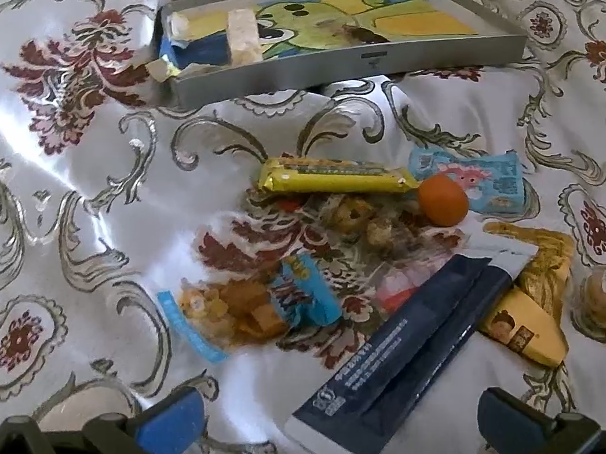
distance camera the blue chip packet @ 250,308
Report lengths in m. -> 0.214 meters
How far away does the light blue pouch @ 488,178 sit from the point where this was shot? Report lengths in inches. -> 11.8 inches
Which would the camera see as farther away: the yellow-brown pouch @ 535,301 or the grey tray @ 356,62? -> the grey tray
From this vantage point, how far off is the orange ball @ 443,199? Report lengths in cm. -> 26.9 centimeters
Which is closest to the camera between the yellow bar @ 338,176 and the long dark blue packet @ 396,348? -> the long dark blue packet
